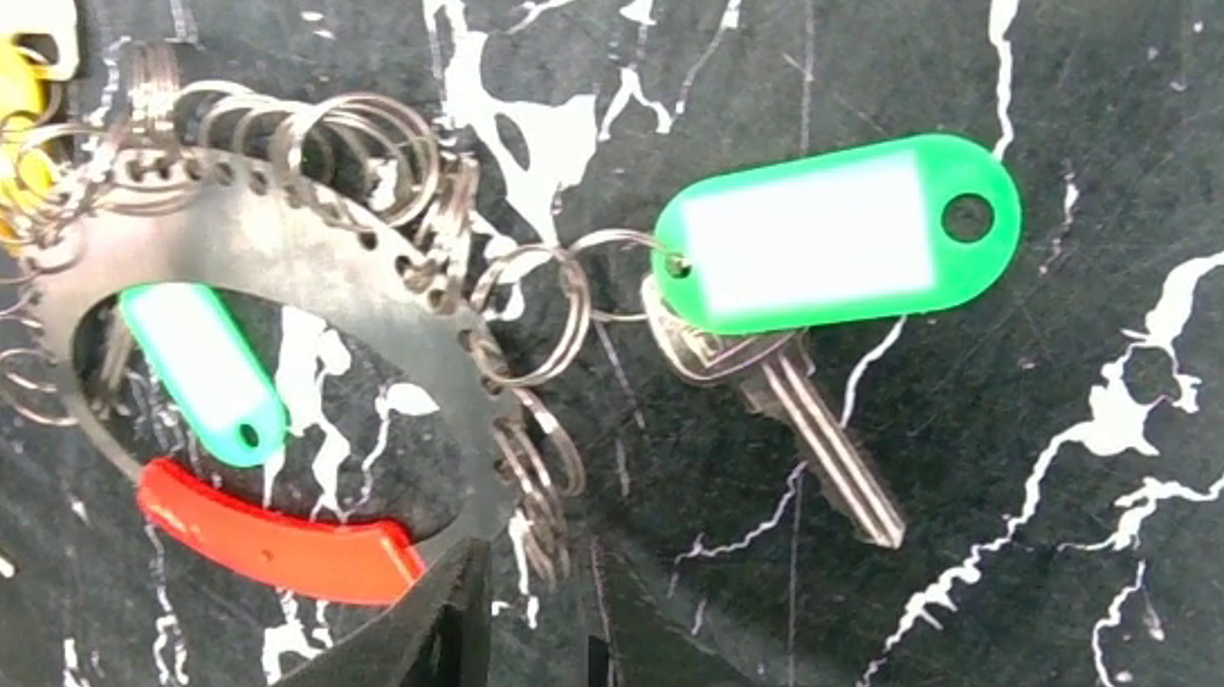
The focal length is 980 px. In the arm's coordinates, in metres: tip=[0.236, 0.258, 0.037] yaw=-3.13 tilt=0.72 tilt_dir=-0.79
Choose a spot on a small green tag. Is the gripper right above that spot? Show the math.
Small green tag: pixel (865, 232)
Going straight down, the gripper lands at: (599, 504)
Gap right in the image ≈ 0.042 m
Gap up in the image ≈ 0.051 m
Image right, in the arm's axes = (cos(yaw), sin(yaw)) = (cos(-3.13), sin(-3.13)) = (-1.000, -0.012)
Image up, in the arm's axes = (-sin(yaw), cos(yaw)) = (0.012, -1.000)
Move = gap right × image right + gap up × image up = 0.042 × (-1.000, -0.012) + 0.051 × (0.012, -1.000) = (-0.041, -0.052) m
New position = tip + move = (0.236, 0.258) + (-0.041, -0.052) = (0.195, 0.206) m
Length of the move = √((-0.041)² + (-0.052)²) = 0.066 m
Lined up (within 0.02 m)? 0.066 ≥ 0.02, so no
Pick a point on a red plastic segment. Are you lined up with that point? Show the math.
Red plastic segment: pixel (342, 562)
Going straight down, the gripper lands at: (599, 504)
Gap right in the image ≈ -0.057 m
Gap up in the image ≈ -0.025 m
Image right, in the arm's axes = (cos(yaw), sin(yaw)) = (cos(-3.13), sin(-3.13)) = (-1.000, -0.012)
Image up, in the arm's axes = (-sin(yaw), cos(yaw)) = (0.012, -1.000)
Move = gap right × image right + gap up × image up = -0.057 × (-1.000, -0.012) + (-0.025) × (0.012, -1.000) = (0.057, 0.026) m
New position = tip + move = (0.236, 0.258) + (0.057, 0.026) = (0.293, 0.284) m
Length of the move = √(0.057² + 0.026²) = 0.063 m
Lined up (within 0.02 m)? 0.063 ≥ 0.02, so no
